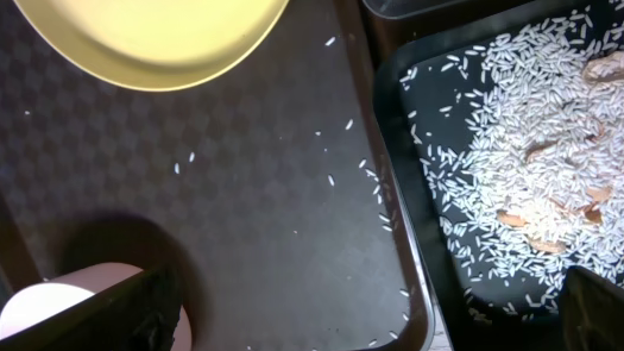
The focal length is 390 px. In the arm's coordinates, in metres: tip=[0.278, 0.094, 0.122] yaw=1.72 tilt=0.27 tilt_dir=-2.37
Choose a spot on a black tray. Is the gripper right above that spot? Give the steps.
Black tray: at (520, 345)
Where the gripper would land: (400, 179)
Offset right in the picture ≈ 0.073 m
Offset up in the picture ≈ -0.102 m
Picture right, in the arm's axes = (cos(yaw), sin(yaw)) = (cos(1.72), sin(1.72)) = (-0.149, 0.989)
Picture up, in the arm's axes = (-sin(yaw), cos(yaw)) = (-0.989, -0.149)
Move = offset right · picture right + offset up · picture up = 0.073 · (-0.149, 0.989) + (-0.102) · (-0.989, -0.149) = (0.090, 0.087) m
New position = tip + move = (0.278, 0.094) + (0.090, 0.087) = (0.368, 0.181) m
Distance to move = √(0.090² + 0.087²) = 0.125 m
Lined up (within 0.02 m)? 0.125 ≥ 0.02, so no
